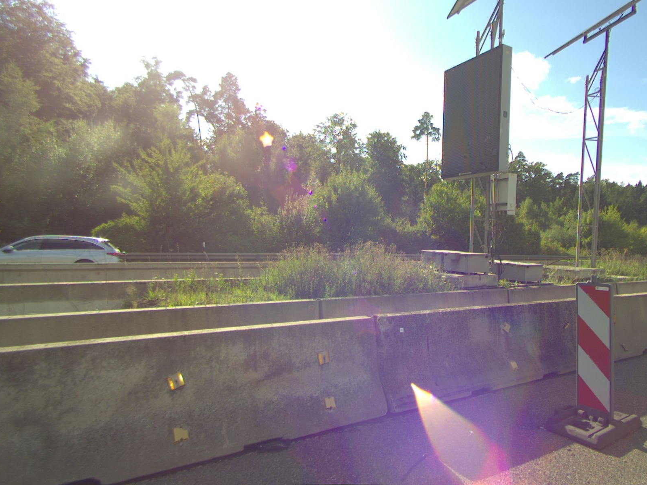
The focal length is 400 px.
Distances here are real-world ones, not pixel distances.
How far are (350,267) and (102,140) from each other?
134 feet

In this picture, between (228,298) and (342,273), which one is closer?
(228,298)

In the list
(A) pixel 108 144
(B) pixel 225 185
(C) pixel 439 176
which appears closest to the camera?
(C) pixel 439 176

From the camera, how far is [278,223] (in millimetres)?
27808

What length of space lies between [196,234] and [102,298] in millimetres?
20269

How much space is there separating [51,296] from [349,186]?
27.3 metres

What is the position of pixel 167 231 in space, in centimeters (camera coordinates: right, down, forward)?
(-904, -62, 2357)

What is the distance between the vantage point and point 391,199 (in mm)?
75342

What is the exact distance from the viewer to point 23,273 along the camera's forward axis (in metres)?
9.16

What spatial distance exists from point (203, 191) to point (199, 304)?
24.1 meters

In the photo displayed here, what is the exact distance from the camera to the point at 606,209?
158 feet

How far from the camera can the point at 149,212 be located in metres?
24.7

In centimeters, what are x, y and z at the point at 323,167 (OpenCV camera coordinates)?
(3, -1170, 6487)

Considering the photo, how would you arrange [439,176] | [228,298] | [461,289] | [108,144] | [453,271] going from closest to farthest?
[228,298] → [461,289] → [453,271] → [439,176] → [108,144]

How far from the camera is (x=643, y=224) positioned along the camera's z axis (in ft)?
185

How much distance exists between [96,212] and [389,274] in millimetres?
38355

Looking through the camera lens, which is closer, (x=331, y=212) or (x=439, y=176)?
(x=439, y=176)

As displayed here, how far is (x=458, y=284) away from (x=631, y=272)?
232 inches

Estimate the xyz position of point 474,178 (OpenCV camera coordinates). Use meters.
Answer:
(2.88, -1.16, 7.42)

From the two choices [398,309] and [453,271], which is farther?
[453,271]

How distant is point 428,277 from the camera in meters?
6.41

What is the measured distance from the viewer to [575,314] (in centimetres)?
338

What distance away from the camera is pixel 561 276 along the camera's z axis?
802 centimetres
